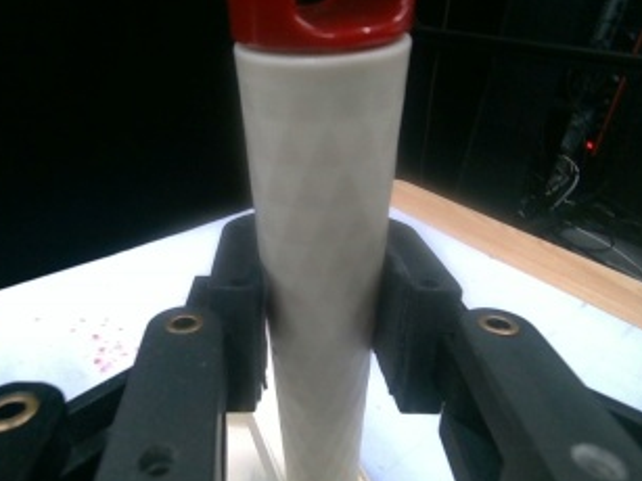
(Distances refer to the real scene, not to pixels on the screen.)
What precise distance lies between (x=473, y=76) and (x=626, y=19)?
77.7 cm

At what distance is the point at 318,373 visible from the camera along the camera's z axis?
3.62 inches

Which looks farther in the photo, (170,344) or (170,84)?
(170,84)

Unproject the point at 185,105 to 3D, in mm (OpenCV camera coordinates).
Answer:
(-245, -242, 794)

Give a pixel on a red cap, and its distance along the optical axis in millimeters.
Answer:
(321,15), 60 millimeters

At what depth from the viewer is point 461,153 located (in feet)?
4.370

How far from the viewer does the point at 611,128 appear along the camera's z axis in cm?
172.7

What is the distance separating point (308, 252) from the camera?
3.02 inches

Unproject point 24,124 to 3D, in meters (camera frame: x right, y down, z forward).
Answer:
(-0.430, -0.169, 0.616)

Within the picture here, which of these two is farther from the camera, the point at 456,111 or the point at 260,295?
the point at 456,111

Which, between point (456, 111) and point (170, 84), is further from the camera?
point (456, 111)

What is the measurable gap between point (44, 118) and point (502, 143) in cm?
115.9

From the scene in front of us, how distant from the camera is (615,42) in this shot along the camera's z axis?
1.624m

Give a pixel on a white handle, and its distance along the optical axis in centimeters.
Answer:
(321, 231), 7.4 centimeters

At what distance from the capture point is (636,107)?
1.636 m

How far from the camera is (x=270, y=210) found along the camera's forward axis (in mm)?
76

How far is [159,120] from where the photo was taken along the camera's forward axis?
2.525 feet

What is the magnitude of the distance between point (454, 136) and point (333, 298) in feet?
4.361

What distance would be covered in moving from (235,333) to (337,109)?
1.59 inches
